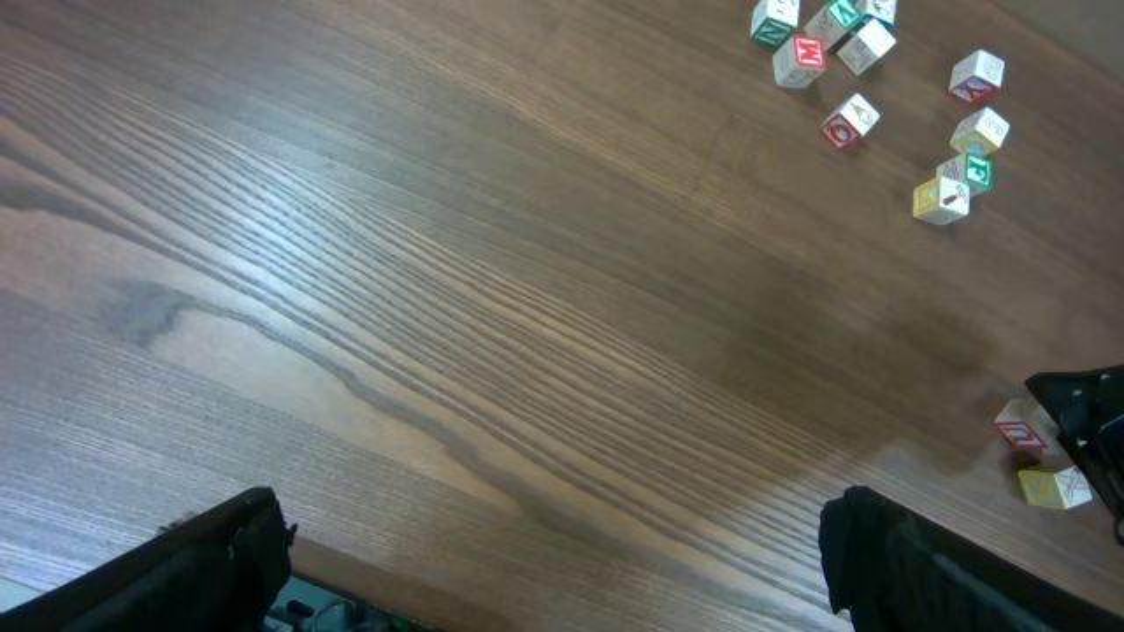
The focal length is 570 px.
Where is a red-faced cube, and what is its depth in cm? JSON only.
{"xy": [801, 55], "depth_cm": 48.3}
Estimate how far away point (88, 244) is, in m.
0.370
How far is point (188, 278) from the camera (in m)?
0.378
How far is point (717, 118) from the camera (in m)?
0.486
